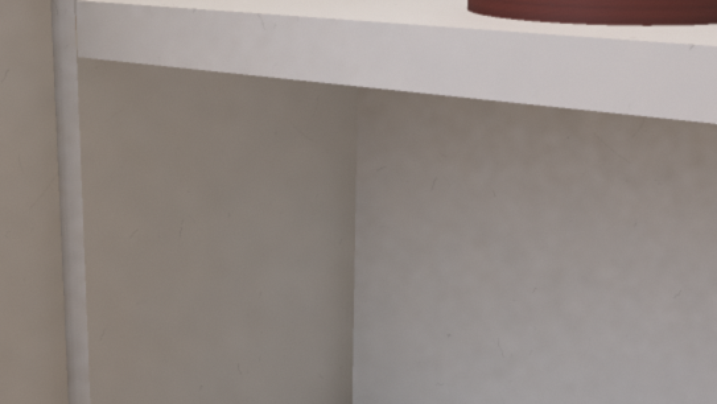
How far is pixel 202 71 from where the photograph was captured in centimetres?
42.8

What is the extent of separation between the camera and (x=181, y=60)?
1.173ft

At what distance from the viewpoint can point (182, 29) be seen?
355mm

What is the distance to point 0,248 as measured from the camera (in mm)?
369

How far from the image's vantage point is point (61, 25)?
379 millimetres

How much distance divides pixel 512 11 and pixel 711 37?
5.4 cm

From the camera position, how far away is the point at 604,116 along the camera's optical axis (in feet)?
1.50

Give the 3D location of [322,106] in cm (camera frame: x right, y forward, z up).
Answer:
(-1.3, 49.1, 3.6)

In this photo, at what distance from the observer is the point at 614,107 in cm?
29.4

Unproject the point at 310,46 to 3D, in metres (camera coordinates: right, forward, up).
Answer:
(-0.012, 0.334, 0.039)

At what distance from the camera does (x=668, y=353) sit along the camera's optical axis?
46.1 centimetres

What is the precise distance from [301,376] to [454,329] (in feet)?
0.20

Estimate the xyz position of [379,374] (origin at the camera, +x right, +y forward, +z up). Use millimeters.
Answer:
(9, 530, -70)

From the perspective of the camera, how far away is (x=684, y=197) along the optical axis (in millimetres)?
448
